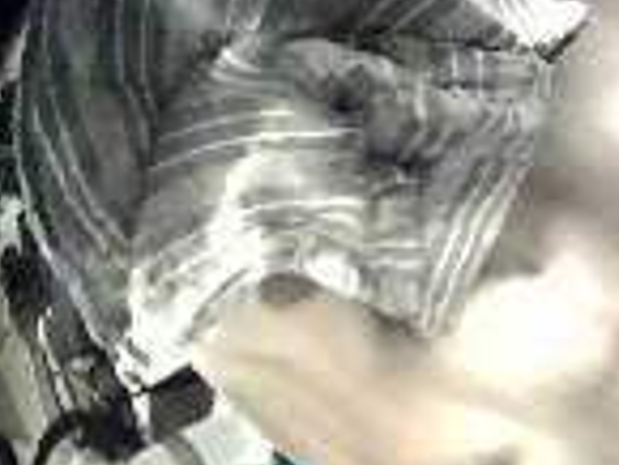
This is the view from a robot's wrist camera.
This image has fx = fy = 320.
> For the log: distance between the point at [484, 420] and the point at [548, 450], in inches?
around 3in
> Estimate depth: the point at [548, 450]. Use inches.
around 7in
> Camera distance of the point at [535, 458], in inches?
around 8in
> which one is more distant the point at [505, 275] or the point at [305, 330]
the point at [305, 330]
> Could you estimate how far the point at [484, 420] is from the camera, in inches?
around 9in
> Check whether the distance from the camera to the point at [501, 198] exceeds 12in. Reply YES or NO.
NO
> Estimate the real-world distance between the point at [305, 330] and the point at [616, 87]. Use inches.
around 15in
